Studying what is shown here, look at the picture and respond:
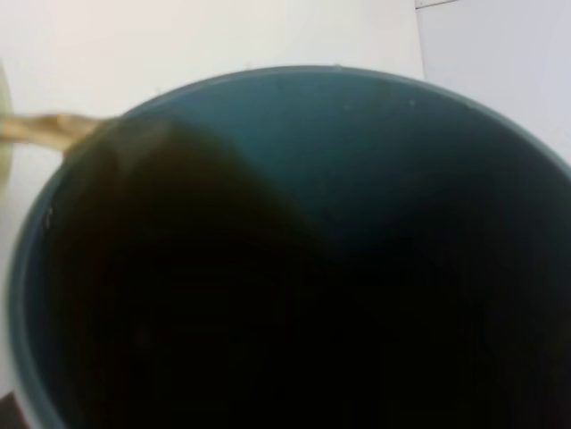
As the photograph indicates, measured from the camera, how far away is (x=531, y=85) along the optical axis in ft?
2.77

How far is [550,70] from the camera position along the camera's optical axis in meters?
0.84

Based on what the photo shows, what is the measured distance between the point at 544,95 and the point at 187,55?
64.3cm

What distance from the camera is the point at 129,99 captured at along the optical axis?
1.063 ft

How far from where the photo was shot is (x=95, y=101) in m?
0.30

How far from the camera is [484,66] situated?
2.985 ft

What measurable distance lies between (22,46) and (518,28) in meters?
0.86

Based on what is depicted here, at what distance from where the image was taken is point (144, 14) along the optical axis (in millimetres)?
342

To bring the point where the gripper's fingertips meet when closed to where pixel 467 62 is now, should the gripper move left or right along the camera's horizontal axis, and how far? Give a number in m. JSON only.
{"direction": "right", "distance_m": 0.303}

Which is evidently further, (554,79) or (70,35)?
(554,79)

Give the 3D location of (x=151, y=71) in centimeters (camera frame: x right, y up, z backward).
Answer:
(-8.5, 9.0, -34.3)

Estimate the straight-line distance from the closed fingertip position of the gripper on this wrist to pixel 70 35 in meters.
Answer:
0.24

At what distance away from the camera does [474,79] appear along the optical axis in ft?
2.98

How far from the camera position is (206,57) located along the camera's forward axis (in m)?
0.40

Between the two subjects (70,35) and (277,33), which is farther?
(277,33)

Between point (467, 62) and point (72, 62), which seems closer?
point (72, 62)

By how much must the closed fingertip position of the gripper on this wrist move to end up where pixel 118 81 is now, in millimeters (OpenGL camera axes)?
(-101, 107, -197)

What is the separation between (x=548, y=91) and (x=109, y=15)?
0.71 meters

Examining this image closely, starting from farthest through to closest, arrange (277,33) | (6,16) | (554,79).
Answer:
(554,79) > (277,33) > (6,16)

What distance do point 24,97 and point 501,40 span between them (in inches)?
33.38

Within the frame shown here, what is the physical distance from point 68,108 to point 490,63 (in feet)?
2.60

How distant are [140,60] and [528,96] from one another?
2.248 feet

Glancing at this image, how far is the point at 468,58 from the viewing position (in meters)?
0.94

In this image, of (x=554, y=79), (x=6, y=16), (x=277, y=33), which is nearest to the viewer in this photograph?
(x=6, y=16)

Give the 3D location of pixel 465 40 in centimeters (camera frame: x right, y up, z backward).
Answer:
(31.1, 30.5, -95.9)

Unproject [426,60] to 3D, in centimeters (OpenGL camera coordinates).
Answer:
(24.8, 27.7, -97.8)
